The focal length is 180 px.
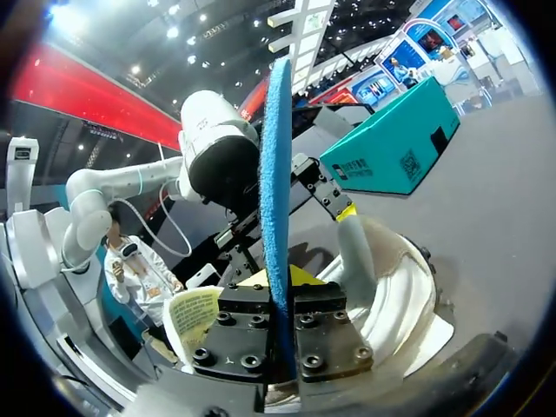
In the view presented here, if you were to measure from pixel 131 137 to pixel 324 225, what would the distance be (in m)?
6.147

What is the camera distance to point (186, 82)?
4.166 meters

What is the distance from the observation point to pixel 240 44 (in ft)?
13.109

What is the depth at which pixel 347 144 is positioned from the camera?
1.197 feet

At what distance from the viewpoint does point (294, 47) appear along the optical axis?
4935 mm

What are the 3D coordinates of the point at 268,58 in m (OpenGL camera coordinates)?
(-0.488, 4.958, -5.057)

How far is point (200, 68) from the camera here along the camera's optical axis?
4.005 metres

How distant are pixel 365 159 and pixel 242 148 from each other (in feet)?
0.915

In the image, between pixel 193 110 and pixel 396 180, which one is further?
pixel 396 180

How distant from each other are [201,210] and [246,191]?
8.637 ft

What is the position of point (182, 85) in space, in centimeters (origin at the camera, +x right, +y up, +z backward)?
(-299.8, 344.0, -414.6)

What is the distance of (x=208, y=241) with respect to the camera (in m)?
2.572

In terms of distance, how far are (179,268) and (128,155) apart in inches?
186.92

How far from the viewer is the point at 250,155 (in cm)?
15.7

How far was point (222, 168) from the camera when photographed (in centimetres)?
15.0

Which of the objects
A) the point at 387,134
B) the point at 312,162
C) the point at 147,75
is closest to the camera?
the point at 312,162

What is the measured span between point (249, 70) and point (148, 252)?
631.8 cm

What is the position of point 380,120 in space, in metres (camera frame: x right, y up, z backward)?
(0.164, 0.133, -0.256)

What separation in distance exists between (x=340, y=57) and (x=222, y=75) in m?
4.922

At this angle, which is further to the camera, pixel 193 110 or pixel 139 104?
pixel 139 104

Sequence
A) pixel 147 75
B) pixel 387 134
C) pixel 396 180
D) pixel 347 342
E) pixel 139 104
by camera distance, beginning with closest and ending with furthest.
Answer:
1. pixel 347 342
2. pixel 387 134
3. pixel 396 180
4. pixel 147 75
5. pixel 139 104

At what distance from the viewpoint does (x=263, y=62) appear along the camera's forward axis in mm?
5119
